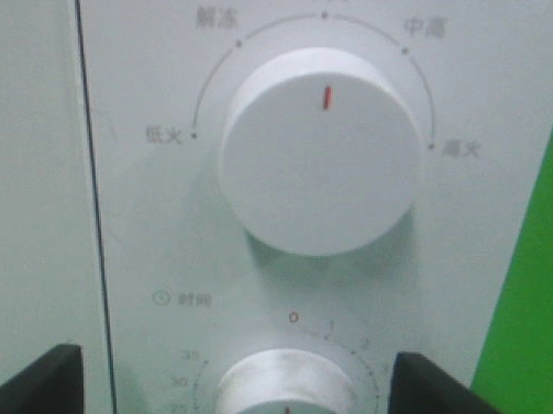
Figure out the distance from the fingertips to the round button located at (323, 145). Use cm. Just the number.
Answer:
5.6
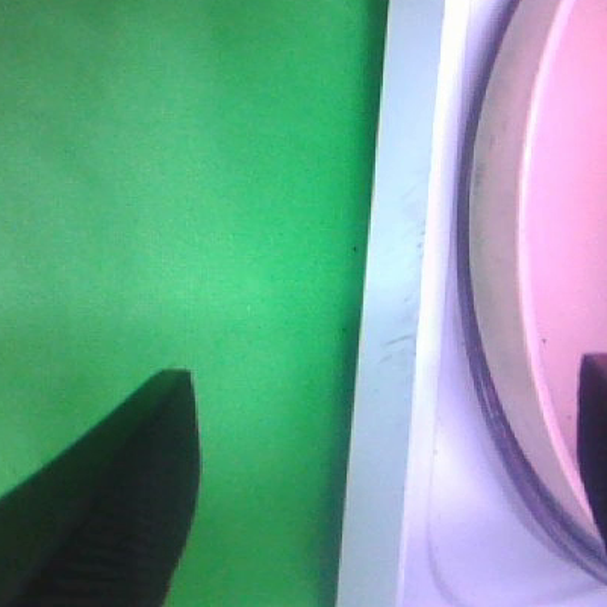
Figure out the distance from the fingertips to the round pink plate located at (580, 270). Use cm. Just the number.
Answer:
11.6
